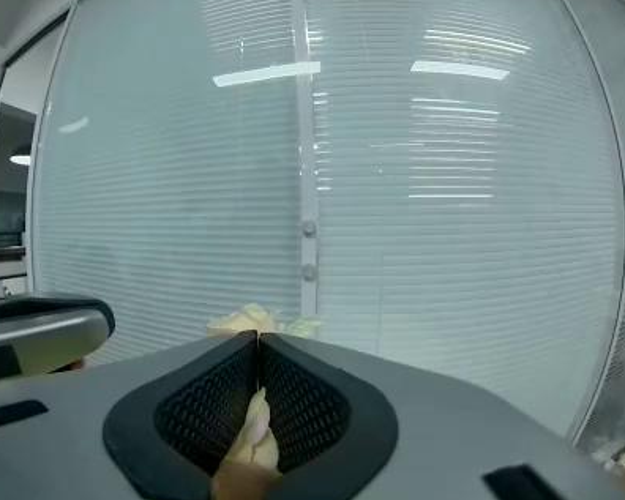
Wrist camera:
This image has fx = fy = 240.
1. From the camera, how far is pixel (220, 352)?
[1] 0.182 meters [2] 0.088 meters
2
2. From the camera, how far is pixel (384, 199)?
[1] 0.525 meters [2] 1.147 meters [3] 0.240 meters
1
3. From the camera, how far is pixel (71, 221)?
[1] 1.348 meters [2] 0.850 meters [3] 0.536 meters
3
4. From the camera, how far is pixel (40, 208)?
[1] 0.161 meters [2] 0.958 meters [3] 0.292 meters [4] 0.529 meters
4
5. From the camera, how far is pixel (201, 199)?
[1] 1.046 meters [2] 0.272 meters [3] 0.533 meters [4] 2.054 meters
3
